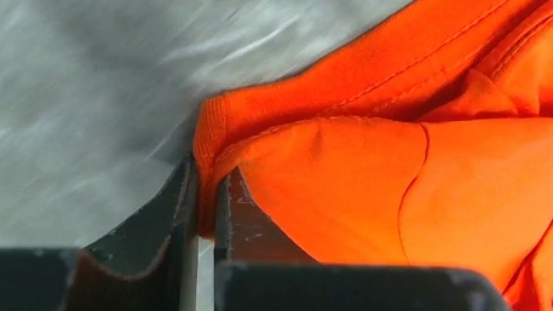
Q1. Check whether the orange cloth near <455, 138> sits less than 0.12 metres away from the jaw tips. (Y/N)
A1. Y.

